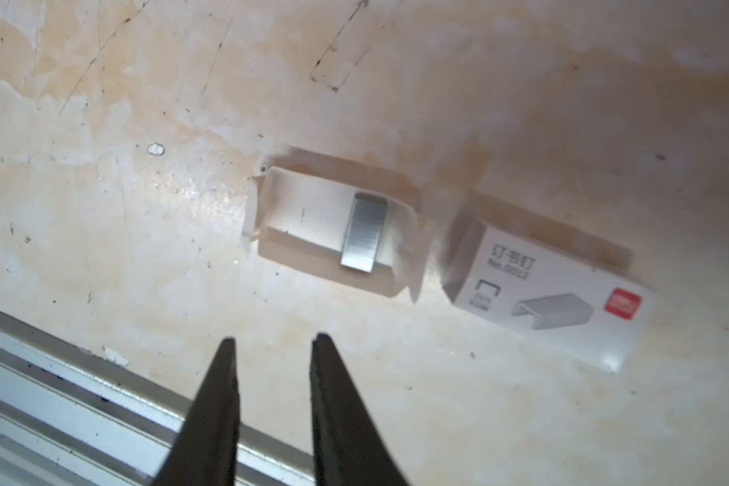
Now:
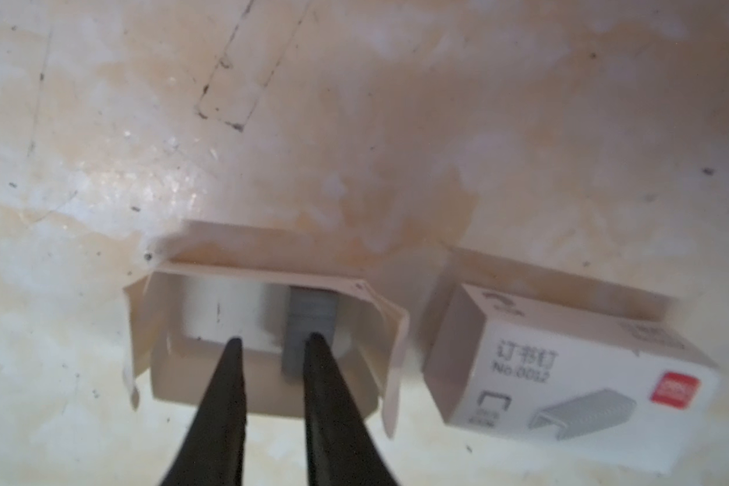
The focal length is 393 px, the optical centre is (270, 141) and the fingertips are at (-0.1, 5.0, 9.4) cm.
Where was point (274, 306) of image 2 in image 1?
[342, 213]
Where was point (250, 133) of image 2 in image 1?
[341, 94]
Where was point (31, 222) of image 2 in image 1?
[194, 136]
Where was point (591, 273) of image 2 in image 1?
[572, 223]
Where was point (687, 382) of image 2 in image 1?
[632, 299]
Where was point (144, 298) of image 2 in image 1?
[264, 186]
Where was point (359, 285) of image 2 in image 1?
[403, 202]
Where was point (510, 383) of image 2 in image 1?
[500, 276]
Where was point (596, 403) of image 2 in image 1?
[563, 303]
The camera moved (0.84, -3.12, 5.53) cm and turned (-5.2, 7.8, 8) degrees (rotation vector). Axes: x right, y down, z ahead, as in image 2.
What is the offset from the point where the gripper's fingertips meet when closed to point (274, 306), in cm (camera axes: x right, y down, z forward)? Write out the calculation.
Same point in image 1: (342, 213)
Lens distortion: small
With the camera's turn undone = (342, 213) rotated by (5.2, -7.8, -8) degrees = (294, 169)
Shift in y = 169 - 306 = -137 px
Pixels from centre = 169 - 141 = 28 px
Depth = (focal length × move down - pixels from centre × move ahead) / shift = (393 × (-3.12) - 28 × 5.53) / (-137) = (-1226.16 - 154.84) / (-137) = -1381 / (-137) = 10.1 cm
Right of the camera ≈ 0.1 cm
Down from the camera ≈ 4.0 cm
From the fingertips = (right, down, depth) - fingertips = (0.1, 4.0, 10.1) - (-0.1, 5.0, 9.4) = (0.2, -1.0, 0.7) cm
Between the fingers? maybe
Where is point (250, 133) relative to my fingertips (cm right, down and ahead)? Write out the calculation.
Same point in image 1: (341, 94)
Lens distortion: small
With the camera's turn undone = (341, 94) rotated by (5.2, -7.8, -8) degrees = (278, 53)
Shift in y = 53 - 133 = -80 px
Pixels from centre = 53 - 141 = -88 px
Depth = (focal length × move down - pixels from centre × move ahead) / shift = (393 × (-3.12) - (-88) × 5.53) / (-80) = (-1226.16 - (-486.64)) / (-80) = -739.52 / (-80) = 9.2 cm
Right of the camera = (x - centre x) × depth / focal length = (250 - 270) × 9.2 / 393 = -0.5 cm
Down from the camera = (y - centre y) × depth / focal length = (133 - 141) × 9.2 / 393 = -0.2 cm
From the fingertips = (right, down, depth) - fingertips = (-0.5, -0.2, 9.2) - (-0.1, 5.0, 9.4) = (-0.4, -5.2, -0.2) cm
Between the fingers? no
